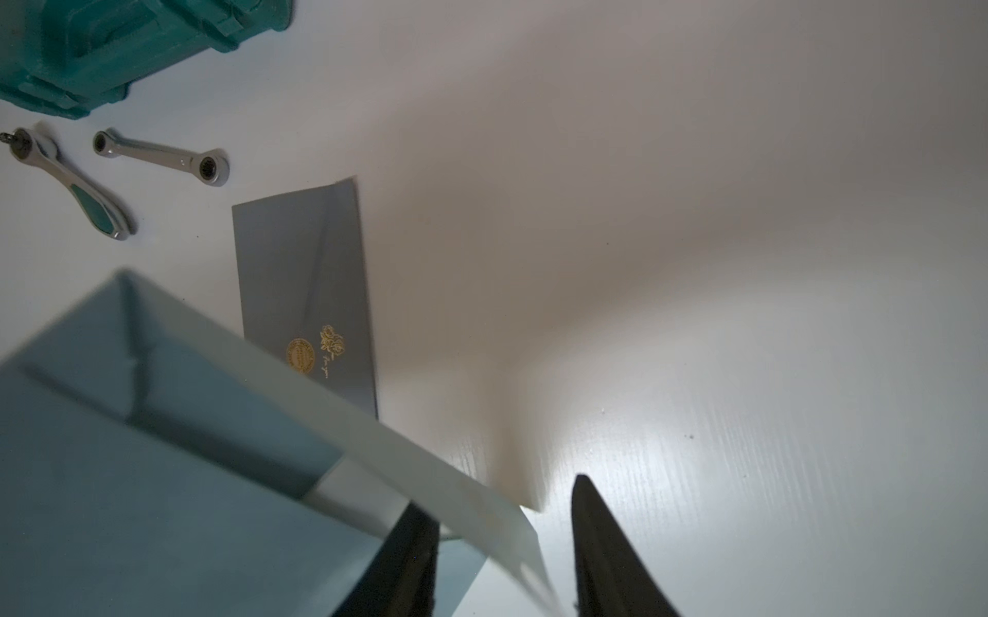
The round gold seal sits 21.7 cm from the gripper's fingertips.
